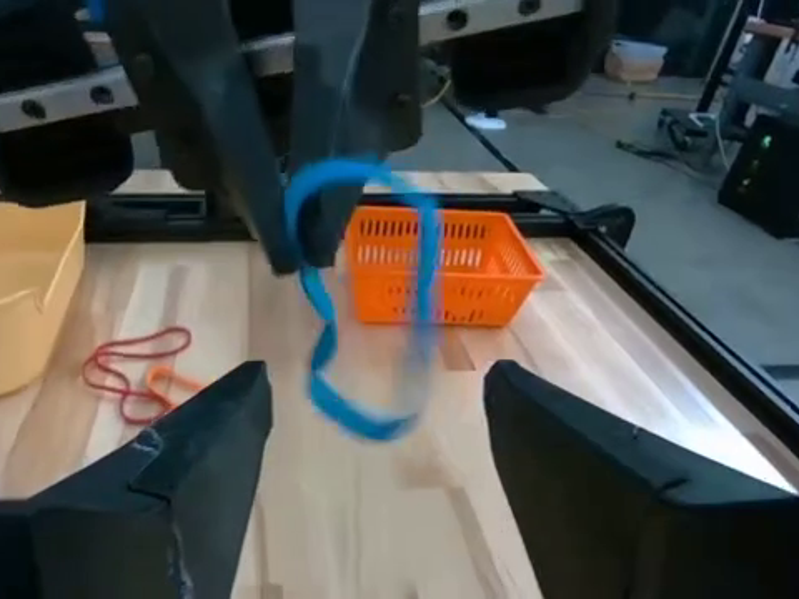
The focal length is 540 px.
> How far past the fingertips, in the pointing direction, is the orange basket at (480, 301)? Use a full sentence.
Along the gripper's pointing direction, the orange basket lies ahead of the fingertips by 299 millimetres.
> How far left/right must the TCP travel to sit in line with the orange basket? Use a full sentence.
With respect to the gripper tips, the lateral displacement of the orange basket is 102 millimetres right.
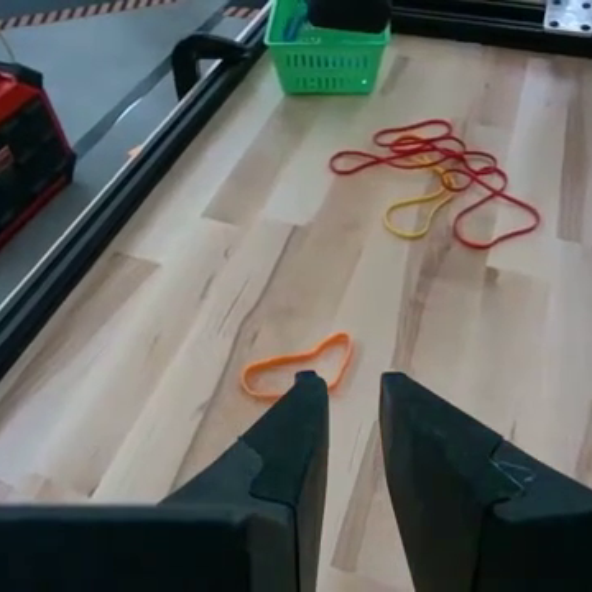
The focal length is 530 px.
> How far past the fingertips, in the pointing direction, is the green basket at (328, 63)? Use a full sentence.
Along the gripper's pointing direction, the green basket lies ahead of the fingertips by 438 millimetres.
